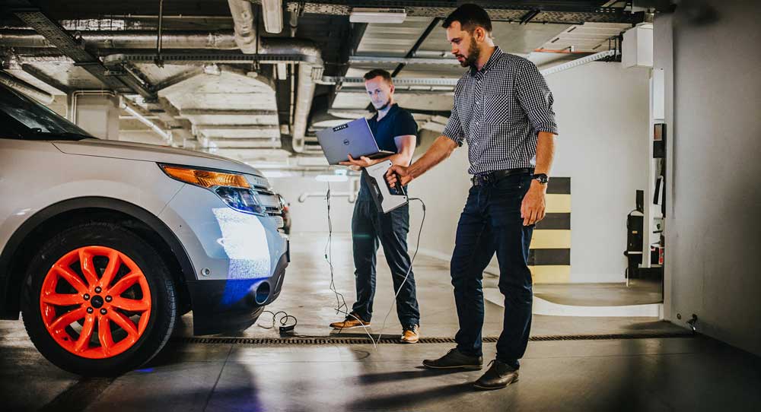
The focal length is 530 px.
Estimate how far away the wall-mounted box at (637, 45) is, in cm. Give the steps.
Opposite edges: (637, 25), (637, 67)
Actual size: about 32.3 cm
Size in the image = 67 - 25 = 42 px
Distance = focal length * actual size / size in the image = 530 * 32.3 / 42 = 407.6 cm
